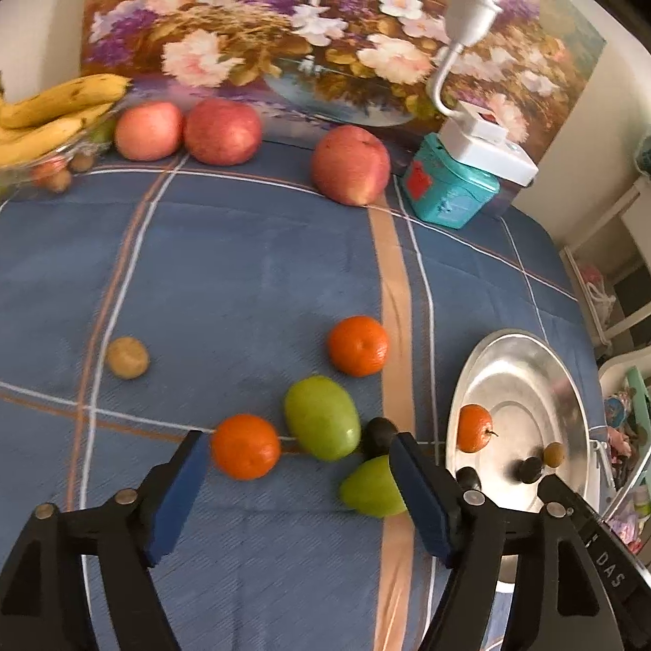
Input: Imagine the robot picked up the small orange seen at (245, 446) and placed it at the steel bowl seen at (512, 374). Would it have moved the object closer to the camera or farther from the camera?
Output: farther
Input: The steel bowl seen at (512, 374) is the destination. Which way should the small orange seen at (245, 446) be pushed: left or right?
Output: right
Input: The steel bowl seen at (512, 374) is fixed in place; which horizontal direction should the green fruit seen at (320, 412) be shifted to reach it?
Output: right
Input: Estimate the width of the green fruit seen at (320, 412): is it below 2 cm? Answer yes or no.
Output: No
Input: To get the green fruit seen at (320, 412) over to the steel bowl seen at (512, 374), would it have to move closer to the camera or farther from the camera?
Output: farther
